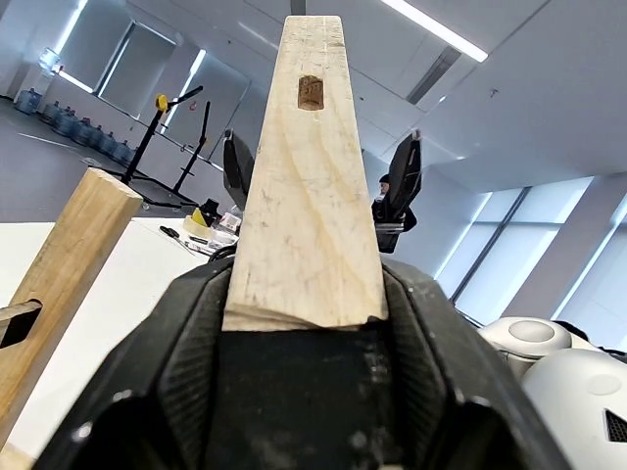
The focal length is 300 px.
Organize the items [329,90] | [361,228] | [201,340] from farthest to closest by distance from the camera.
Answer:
[329,90] > [361,228] > [201,340]

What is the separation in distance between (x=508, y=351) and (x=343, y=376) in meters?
0.294

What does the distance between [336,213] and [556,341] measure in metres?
0.309

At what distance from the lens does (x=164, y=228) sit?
0.956m

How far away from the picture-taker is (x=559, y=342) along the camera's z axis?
27.9cm

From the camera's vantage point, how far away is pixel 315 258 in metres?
0.081

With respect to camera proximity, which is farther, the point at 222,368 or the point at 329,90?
the point at 329,90

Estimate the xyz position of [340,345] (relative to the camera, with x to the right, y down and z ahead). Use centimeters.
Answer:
(0.6, 2.2, 7.0)

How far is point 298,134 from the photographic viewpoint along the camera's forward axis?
10.8cm

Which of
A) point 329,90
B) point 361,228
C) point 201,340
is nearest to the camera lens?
point 201,340

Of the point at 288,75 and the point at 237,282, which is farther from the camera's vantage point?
the point at 288,75

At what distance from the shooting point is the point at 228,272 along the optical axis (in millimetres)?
81

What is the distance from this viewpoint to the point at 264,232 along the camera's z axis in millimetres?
86

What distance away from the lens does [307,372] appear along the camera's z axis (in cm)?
6.7

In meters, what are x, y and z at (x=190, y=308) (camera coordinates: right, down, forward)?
(-0.027, 0.013, 0.064)

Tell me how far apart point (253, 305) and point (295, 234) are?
2.4 cm

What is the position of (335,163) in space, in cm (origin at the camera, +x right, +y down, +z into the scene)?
(0.7, -3.0, 10.1)

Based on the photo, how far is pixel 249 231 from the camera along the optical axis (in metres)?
0.087

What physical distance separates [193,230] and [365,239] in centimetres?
105.8

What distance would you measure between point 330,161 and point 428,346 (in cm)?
6.9

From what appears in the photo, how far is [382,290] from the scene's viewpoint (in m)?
0.076

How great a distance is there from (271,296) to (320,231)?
0.94 inches
